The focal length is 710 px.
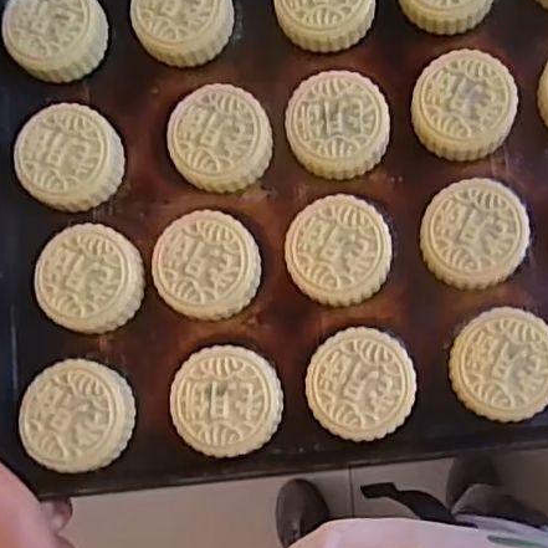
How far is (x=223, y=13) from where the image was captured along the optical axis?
53.8 centimetres

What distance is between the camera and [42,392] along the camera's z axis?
483 millimetres

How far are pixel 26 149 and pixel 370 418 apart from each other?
303mm

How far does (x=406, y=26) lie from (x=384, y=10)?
0.02 metres

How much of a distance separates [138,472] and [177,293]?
0.414 feet

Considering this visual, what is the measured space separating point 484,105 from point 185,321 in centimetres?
25.2

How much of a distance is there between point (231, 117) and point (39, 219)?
159 millimetres

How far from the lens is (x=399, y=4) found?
0.53 m

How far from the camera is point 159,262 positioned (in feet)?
1.62

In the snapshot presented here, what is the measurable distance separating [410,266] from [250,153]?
13.5cm

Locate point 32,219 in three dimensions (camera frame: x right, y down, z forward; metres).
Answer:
(-0.169, -0.037, 0.542)

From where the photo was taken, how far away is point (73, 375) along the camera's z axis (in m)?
0.48

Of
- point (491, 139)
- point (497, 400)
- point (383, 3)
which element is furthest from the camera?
point (383, 3)

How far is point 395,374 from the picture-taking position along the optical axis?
446 mm

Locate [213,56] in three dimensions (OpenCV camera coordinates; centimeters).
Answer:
(-4.2, -15.8, 55.1)

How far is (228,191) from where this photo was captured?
1.717 feet

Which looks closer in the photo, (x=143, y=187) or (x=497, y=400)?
(x=497, y=400)

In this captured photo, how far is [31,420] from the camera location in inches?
18.83

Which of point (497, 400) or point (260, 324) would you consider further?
point (260, 324)

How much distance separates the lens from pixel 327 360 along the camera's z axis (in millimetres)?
455

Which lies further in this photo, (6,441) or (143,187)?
(143,187)

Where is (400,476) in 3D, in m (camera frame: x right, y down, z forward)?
(0.241, 0.385, 1.294)

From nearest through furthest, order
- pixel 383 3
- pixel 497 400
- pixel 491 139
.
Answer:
pixel 497 400, pixel 491 139, pixel 383 3
